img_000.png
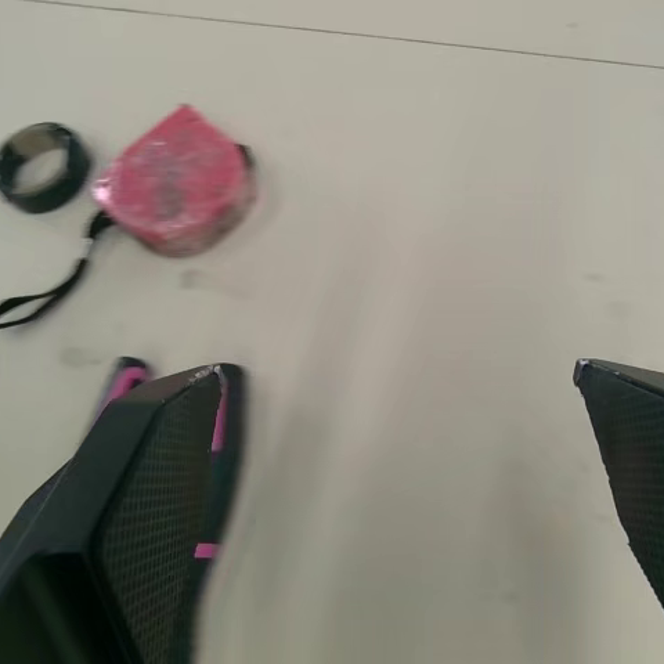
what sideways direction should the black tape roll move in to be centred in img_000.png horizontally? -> right
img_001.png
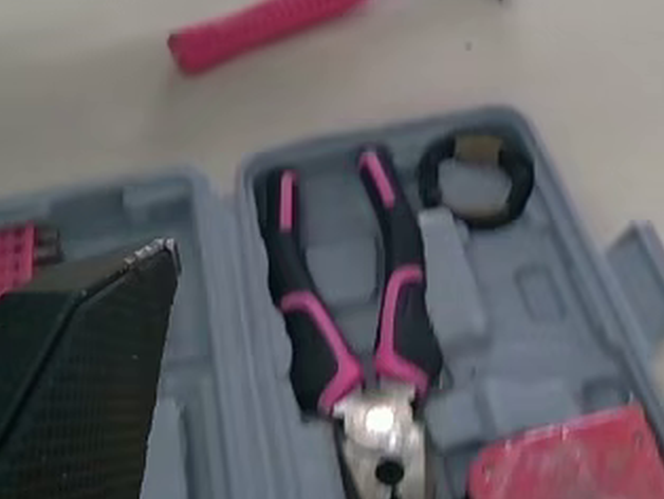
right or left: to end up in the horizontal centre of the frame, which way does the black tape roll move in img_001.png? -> left
